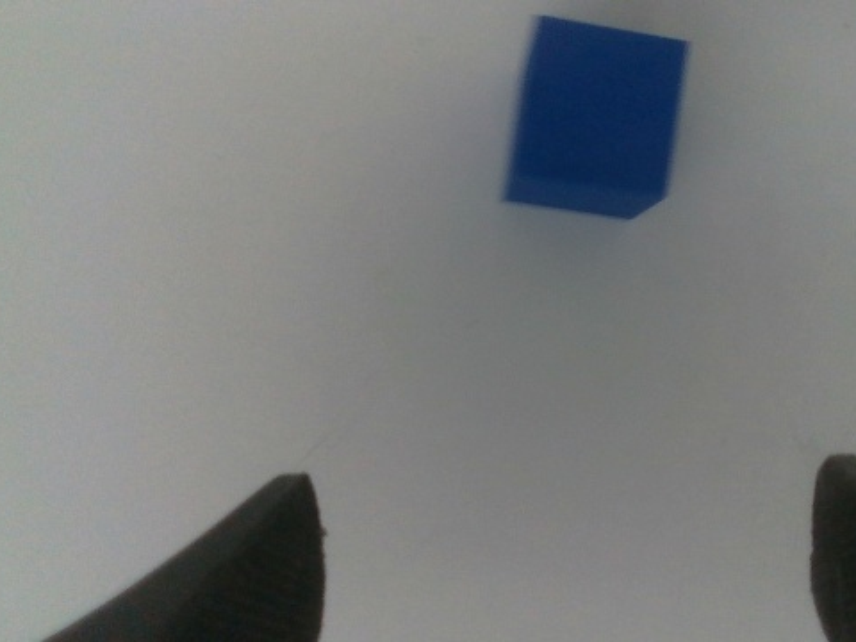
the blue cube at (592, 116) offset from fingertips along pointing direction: 6 inches.
